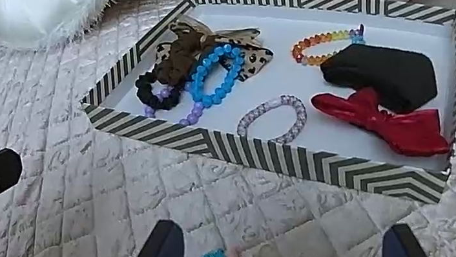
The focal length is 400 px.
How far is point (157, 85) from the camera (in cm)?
40.6
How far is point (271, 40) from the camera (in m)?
0.437
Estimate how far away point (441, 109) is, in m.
0.329
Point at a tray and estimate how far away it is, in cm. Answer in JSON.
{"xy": [417, 24], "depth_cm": 40.6}
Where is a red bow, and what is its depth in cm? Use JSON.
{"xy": [413, 135], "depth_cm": 27.7}
